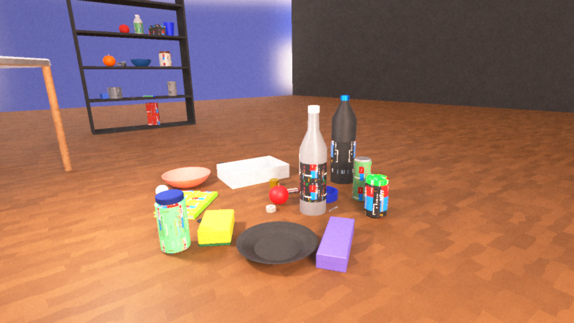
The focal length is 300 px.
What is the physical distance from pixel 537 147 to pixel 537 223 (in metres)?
1.07

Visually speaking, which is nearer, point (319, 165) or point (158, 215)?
point (158, 215)

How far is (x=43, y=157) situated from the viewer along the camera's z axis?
1.55 m

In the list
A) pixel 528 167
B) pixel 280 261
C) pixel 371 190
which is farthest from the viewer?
pixel 528 167

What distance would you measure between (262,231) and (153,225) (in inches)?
11.99

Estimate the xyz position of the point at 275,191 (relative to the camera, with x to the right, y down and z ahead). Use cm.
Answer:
(-3.4, 9.1, 90.4)

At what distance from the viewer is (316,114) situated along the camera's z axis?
799 mm

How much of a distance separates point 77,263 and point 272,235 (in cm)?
42.4

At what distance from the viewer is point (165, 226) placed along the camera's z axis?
651 mm

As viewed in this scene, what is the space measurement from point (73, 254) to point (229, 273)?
37.2cm

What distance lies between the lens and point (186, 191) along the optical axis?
101.3 cm

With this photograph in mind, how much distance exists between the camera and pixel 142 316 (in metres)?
0.50

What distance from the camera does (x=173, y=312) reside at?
0.51 metres

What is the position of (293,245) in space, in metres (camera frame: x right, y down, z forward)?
(0.015, 0.193, 0.693)

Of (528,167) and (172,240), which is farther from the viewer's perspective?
(528,167)

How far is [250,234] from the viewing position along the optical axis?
722 mm

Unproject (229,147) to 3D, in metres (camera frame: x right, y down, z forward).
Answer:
(-0.321, -0.077, 1.692)

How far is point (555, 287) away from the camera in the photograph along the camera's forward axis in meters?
0.55

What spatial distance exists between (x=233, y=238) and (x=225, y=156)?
82.4 cm

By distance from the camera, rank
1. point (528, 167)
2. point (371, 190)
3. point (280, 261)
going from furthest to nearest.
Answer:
point (528, 167) → point (371, 190) → point (280, 261)

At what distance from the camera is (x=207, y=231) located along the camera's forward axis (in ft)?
2.28

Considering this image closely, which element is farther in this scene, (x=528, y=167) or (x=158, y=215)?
(x=528, y=167)

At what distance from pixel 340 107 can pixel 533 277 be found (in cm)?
68.3
